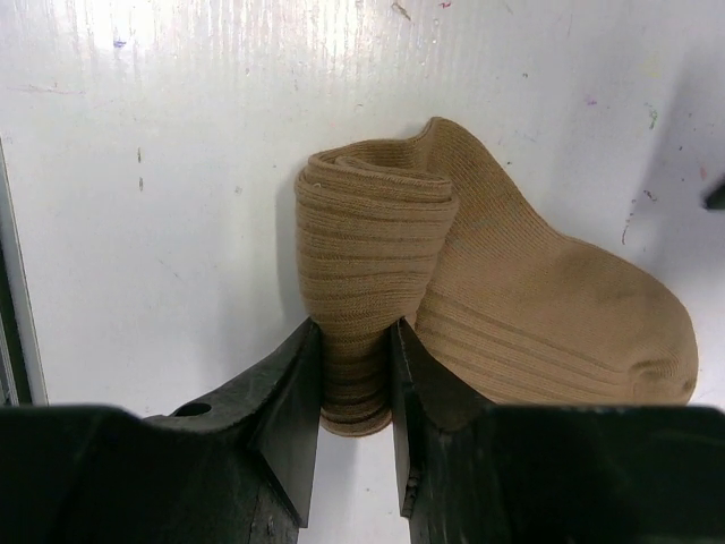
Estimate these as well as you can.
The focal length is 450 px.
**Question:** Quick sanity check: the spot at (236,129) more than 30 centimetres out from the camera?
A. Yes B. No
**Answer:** B

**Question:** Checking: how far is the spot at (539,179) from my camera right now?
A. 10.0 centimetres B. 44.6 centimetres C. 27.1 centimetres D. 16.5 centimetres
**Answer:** D

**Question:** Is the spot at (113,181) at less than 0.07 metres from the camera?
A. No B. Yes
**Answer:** A

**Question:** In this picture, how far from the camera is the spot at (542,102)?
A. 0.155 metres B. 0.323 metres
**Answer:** A

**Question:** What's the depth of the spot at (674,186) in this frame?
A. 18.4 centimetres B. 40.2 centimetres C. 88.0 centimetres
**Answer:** A

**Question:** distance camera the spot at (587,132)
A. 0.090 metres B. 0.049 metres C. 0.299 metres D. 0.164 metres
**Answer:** D

